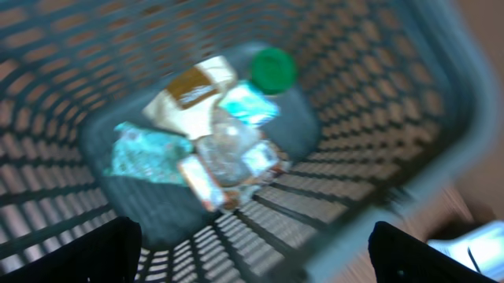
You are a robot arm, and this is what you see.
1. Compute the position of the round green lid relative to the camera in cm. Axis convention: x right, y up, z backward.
2.8, 11.2, -37.7
